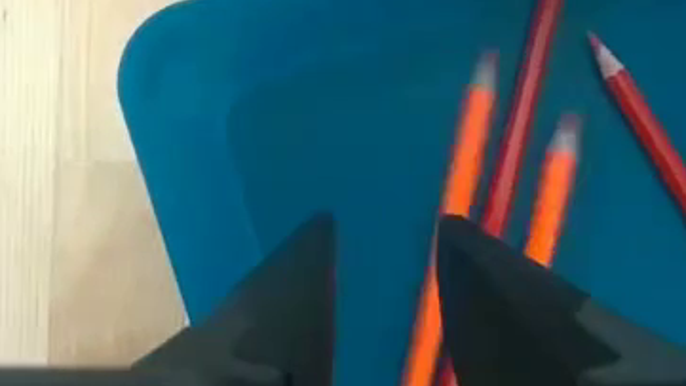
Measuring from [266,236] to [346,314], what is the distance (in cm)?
3.7

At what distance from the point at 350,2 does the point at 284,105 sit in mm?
45

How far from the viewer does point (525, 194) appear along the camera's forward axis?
0.21m

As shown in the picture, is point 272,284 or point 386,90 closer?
point 272,284

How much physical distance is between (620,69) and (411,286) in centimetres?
9.8

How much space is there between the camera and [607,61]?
202 millimetres

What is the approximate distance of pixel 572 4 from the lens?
0.674ft

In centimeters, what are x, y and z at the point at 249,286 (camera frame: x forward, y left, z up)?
(7.5, 1.1, -1.1)

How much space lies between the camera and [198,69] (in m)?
0.18

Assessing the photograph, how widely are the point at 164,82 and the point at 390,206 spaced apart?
8.6 centimetres

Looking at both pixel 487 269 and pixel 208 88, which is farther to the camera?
pixel 208 88

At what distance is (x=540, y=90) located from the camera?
206 mm

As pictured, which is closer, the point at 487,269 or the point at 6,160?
the point at 487,269

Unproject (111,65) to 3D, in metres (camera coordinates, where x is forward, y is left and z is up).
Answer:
(0.209, 0.081, 0.044)

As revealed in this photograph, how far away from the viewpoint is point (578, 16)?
8.09 inches

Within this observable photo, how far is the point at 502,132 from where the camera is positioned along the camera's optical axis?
20.5cm

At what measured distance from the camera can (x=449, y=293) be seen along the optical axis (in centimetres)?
9.4

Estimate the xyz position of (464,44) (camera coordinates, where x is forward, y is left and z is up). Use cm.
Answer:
(20.6, -4.1, 5.0)

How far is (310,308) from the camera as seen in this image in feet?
0.25

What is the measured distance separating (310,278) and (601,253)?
156 millimetres

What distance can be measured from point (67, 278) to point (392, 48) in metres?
0.14
